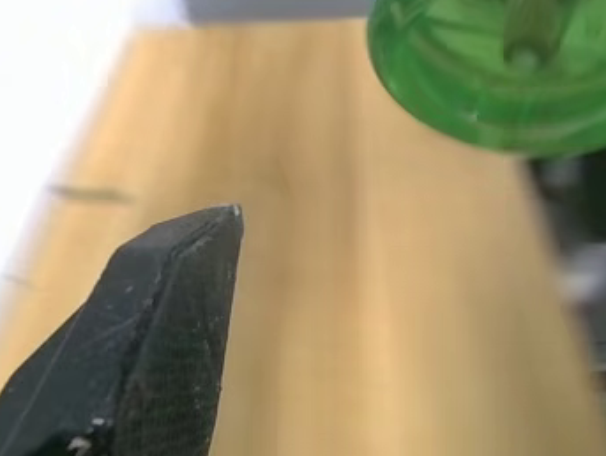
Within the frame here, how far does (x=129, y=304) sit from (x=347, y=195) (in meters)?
0.351

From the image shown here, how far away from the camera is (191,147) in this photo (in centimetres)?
48.3

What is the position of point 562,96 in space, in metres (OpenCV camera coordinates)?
(0.038, -0.019, 0.099)

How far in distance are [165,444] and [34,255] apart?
35.1cm

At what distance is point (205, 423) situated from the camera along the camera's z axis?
3.21 inches

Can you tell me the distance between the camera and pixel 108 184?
0.467 metres

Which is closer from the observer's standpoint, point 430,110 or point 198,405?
point 198,405

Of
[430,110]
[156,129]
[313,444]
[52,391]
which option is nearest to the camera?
[52,391]

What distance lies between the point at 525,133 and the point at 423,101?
0.67 inches

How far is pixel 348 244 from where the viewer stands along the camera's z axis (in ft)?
1.273

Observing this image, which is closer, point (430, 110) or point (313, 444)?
point (430, 110)

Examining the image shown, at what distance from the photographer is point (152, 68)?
0.581 m

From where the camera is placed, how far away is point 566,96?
3.87 inches

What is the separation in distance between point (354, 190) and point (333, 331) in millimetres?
108

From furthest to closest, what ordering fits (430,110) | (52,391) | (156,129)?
1. (156,129)
2. (430,110)
3. (52,391)

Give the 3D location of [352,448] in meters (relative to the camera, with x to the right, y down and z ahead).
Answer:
(0.021, 0.091, 0.298)

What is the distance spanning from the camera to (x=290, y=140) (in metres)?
0.473

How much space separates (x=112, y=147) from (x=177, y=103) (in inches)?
2.51

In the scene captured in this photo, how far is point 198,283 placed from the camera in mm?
82

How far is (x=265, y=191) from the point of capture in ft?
1.426

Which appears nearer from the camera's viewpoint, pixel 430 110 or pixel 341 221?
pixel 430 110

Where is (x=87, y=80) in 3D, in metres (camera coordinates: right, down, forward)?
(-0.146, -0.101, 0.486)

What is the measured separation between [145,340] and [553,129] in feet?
0.223
